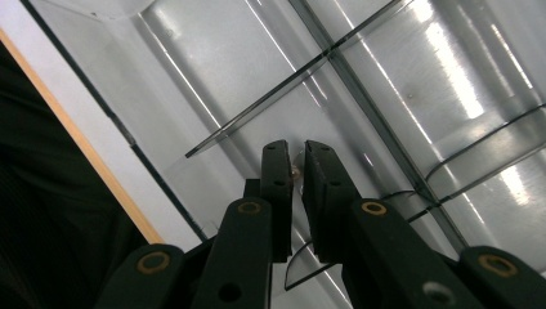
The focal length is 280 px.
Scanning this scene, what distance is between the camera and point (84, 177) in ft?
0.665

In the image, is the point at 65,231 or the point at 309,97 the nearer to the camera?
the point at 309,97

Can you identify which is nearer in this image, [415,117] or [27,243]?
[415,117]

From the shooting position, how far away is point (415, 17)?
0.320ft

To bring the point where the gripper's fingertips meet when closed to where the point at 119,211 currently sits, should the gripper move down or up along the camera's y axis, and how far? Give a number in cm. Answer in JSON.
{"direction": "down", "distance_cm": 3.5}

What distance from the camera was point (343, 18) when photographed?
0.101 meters

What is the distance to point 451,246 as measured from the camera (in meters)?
0.113

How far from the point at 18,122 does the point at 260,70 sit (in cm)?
19.8

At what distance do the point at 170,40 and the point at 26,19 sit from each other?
2.47 inches

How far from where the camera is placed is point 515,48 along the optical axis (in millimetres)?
96

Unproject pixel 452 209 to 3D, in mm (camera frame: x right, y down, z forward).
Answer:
(71, 21, 110)

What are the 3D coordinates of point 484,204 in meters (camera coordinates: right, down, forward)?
(0.083, 0.019, 0.108)

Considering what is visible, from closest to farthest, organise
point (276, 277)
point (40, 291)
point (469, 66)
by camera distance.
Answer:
point (469, 66) → point (276, 277) → point (40, 291)

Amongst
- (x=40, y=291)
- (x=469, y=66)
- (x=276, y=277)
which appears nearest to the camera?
(x=469, y=66)

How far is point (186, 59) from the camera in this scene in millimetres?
110

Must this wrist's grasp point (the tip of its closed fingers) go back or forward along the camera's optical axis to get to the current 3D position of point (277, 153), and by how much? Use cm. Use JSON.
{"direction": "back", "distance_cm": 2.2}

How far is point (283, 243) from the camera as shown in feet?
0.249

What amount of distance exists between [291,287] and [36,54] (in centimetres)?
14.8

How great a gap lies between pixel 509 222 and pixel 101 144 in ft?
0.559

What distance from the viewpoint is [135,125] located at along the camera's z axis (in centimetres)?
11.8

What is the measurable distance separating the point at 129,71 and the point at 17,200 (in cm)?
15.3

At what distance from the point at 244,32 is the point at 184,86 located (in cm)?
3.2

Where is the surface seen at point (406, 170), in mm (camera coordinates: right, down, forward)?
(52, 6, 108)

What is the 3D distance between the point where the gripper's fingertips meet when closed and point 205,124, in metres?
0.042

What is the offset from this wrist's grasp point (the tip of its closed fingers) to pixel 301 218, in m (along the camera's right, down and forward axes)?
(0.004, 0.018, 0.005)

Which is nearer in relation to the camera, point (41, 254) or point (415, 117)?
point (415, 117)

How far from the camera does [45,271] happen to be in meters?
0.189
